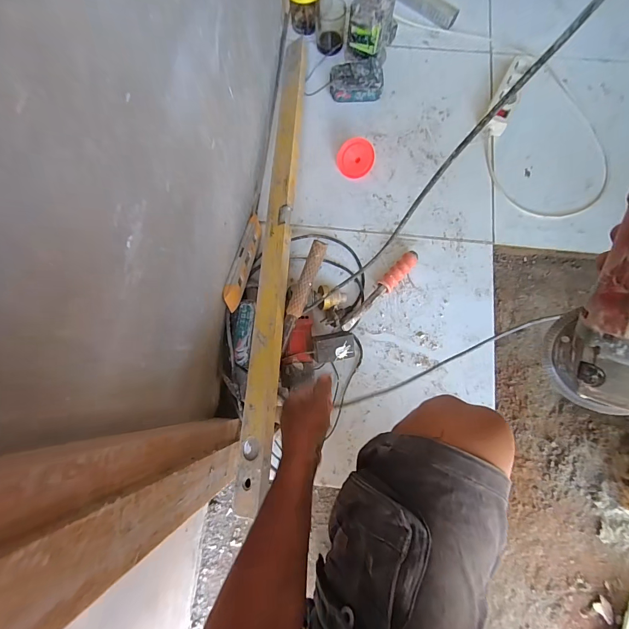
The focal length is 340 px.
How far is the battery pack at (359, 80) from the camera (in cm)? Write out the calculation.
Opposite edges: (328, 81), (384, 81)
True size across the line of sight ~ 12.5 cm
Size in pixels = 384 - 328 = 56 px
Distance = focal length * true size / size in pixels = 340 * 12.5 / 56 = 75.9 cm
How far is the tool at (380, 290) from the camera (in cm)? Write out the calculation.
Opposite edges: (416, 253), (342, 331)
True size across the line of sight ~ 20.8 cm
Size in pixels = sqrt((416 - 342)**2 + (331 - 253)**2) = 108 px
Distance = focal length * true size / size in pixels = 340 * 20.8 / 108 = 65.5 cm
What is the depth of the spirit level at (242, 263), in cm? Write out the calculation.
Opposite edges: (257, 217), (228, 308)
True size across the line of sight ~ 17.9 cm
Size in pixels = sqrt((257 - 228)**2 + (308 - 217)**2) = 96 px
Distance = focal length * true size / size in pixels = 340 * 17.9 / 96 = 63.4 cm
